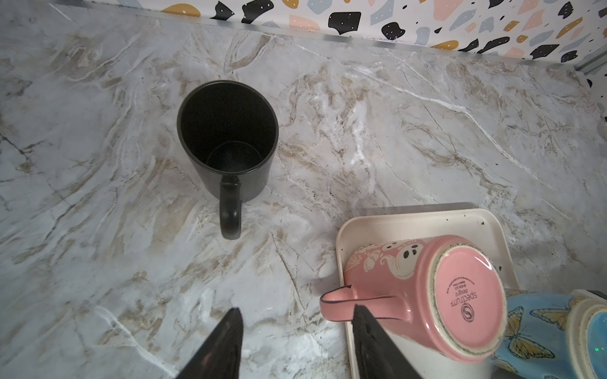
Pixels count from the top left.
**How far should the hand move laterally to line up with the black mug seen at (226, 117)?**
Left by 0.073 m.

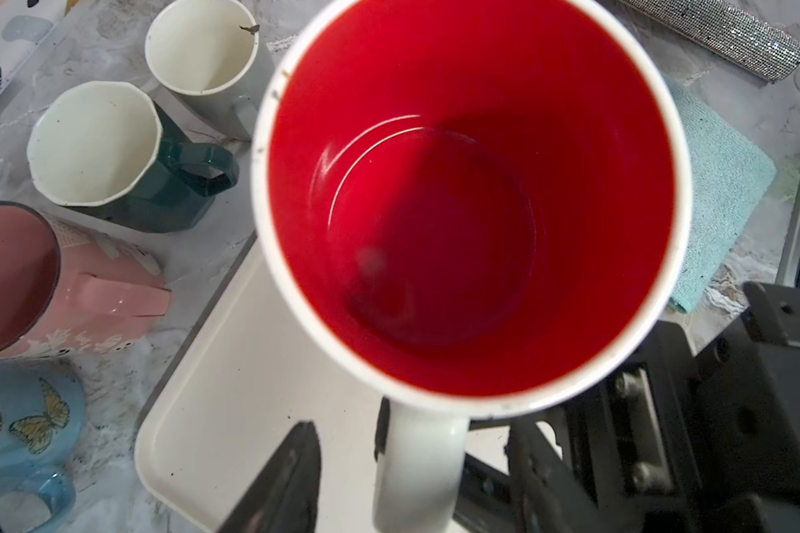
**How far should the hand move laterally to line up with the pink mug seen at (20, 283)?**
Left by 0.279 m.

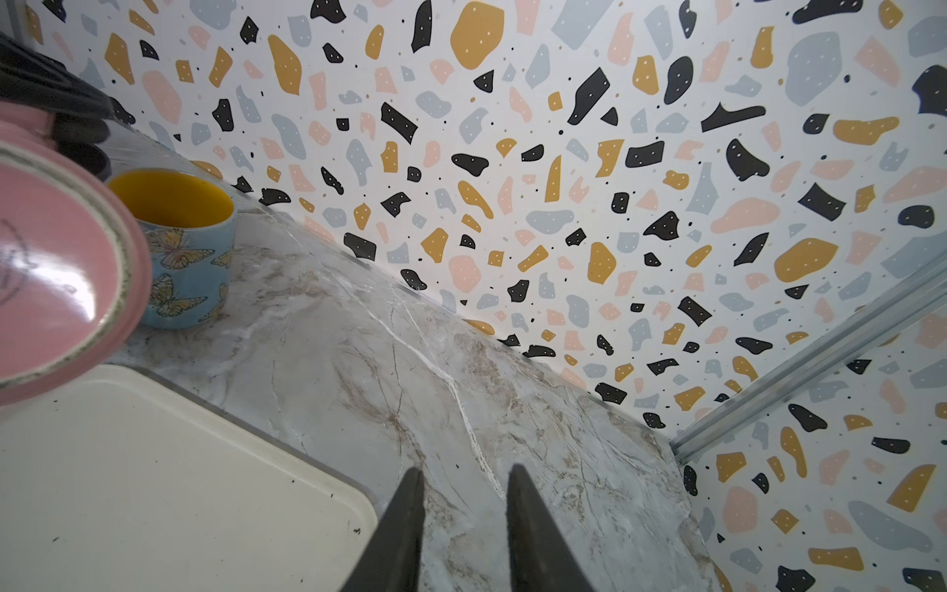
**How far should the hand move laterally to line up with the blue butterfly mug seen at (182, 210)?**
Left by 0.265 m.

